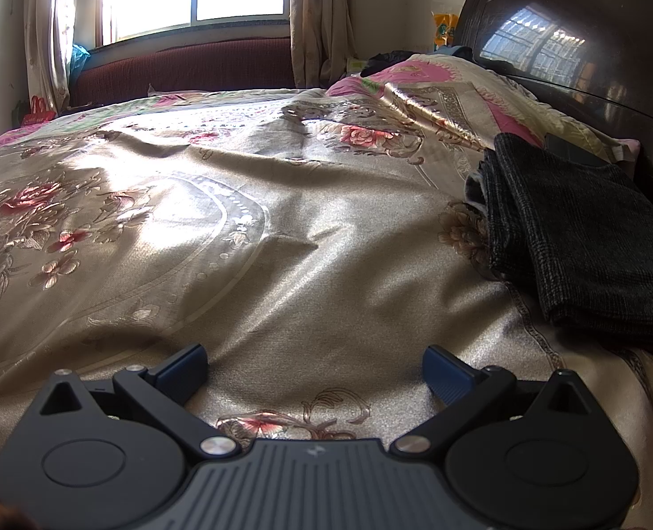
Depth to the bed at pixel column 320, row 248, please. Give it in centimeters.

Roughly 20.4 cm from the viewpoint.

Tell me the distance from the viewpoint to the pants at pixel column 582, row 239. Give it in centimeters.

It's roughly 16.3 cm from the lens.

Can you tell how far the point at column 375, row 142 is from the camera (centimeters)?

It's roughly 42.2 cm from the lens.

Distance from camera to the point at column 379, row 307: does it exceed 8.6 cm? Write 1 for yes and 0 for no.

1

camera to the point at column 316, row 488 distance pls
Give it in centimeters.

That's 4.4 cm.

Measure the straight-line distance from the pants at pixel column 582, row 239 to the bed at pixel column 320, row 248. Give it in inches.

I get 6.7 in.

